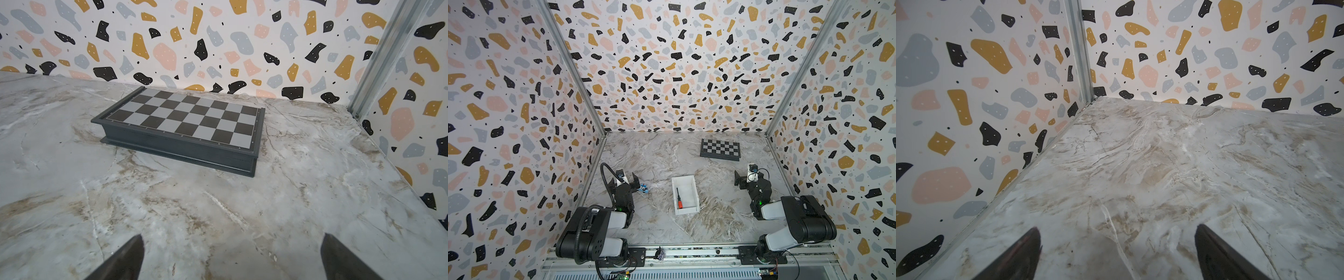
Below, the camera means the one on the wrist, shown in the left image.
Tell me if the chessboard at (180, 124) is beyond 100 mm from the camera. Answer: Yes.
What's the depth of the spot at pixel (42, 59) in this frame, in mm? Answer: About 487 mm from the camera.
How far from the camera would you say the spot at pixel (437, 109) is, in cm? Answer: Looks like 28.8 cm.
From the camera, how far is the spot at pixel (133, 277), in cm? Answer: Maybe 8.7 cm.
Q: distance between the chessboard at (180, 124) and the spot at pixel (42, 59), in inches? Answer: Roughly 18.8 in in a straight line.
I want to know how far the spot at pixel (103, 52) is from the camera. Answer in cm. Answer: Estimated at 46.4 cm.
